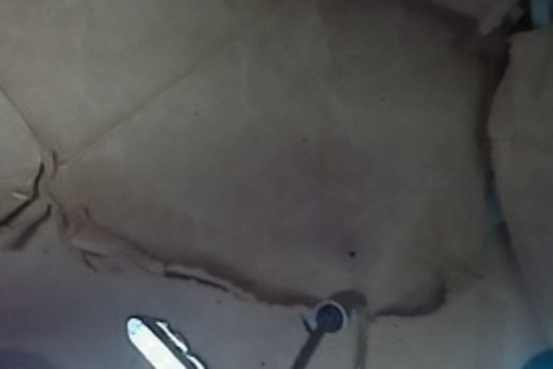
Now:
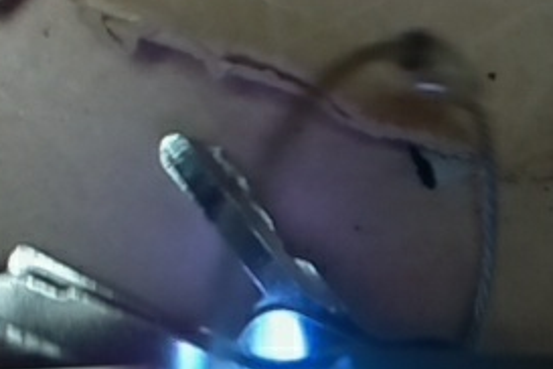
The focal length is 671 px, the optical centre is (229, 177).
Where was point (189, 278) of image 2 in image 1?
out of view
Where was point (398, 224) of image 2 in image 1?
[289, 360]
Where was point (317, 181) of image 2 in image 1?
[232, 336]
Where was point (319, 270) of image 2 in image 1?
out of view
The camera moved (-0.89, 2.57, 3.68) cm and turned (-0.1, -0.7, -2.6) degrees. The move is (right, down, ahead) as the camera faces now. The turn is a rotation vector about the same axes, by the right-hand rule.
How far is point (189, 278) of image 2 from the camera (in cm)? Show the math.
Same point in image 1: out of view, so can't triangulate
Depth ≈ 7.1 cm
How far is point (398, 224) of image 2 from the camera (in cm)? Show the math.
Same point in image 1: (289, 360)
Lens distortion: small
Corrected for the turn = (289, 360) rotated by (0.1, 0.7, 2.6) degrees = (289, 362)
Disparity in y = 362 - 224 = 138 px
Pixels from centre = 362 - 177 = 185 px
Depth = (focal length × move down - pixels from centre × move ahead) / disparity = (671 × 2.57 - 185 × 3.68) / 138 = (1724.47 - 680.8) / 138 = 1043.67 / 138 = 7.6 cm
